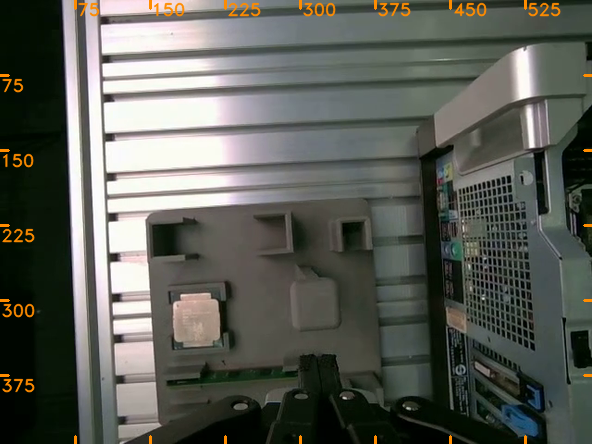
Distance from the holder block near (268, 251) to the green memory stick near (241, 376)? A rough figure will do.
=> That's roughly 5 inches.
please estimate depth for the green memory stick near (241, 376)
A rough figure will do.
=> It's 13 inches away.
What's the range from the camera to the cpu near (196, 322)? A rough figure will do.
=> Its depth is about 13 inches.
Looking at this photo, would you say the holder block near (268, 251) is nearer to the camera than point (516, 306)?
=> no
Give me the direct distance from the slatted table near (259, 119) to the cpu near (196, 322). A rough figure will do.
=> It comes to 8 inches.
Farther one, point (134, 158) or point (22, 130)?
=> Point (22, 130), it's more distant.
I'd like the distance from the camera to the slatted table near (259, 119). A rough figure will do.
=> 14 inches, roughly.
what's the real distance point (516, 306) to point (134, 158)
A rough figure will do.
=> I get 14 inches.
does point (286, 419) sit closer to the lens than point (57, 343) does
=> yes
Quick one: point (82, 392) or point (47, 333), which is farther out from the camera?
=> The more distant is point (47, 333).
